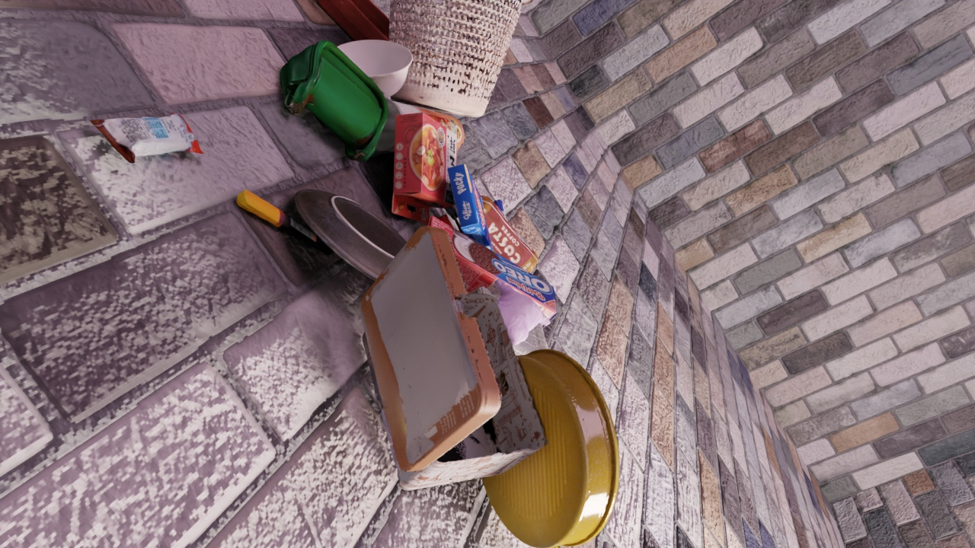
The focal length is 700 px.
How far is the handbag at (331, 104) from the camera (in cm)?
85.9
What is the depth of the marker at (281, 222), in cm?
69.4
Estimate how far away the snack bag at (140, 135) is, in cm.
58.3
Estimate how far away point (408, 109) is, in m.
0.99
